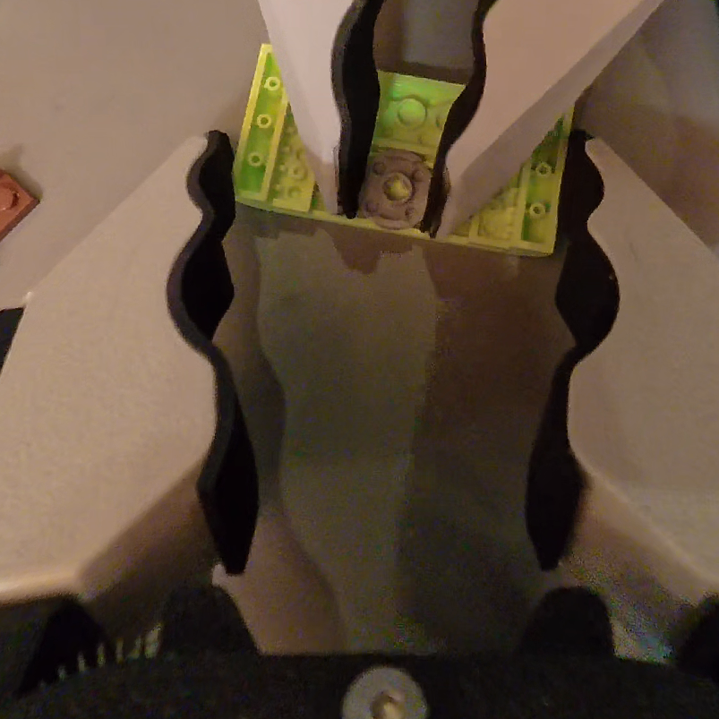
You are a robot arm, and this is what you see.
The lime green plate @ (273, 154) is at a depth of 13.9 centimetres.
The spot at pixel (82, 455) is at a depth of 7.8 centimetres.
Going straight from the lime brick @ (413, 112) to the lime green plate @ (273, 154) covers 3.0 centimetres.
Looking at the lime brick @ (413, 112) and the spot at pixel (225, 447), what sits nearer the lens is the spot at pixel (225, 447).
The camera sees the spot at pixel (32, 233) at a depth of 14.9 centimetres.
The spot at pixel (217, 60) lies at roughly 14.8 centimetres from the camera.
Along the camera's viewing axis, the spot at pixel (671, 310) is 9.1 centimetres out.
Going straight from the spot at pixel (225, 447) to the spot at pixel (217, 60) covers 10.3 centimetres.
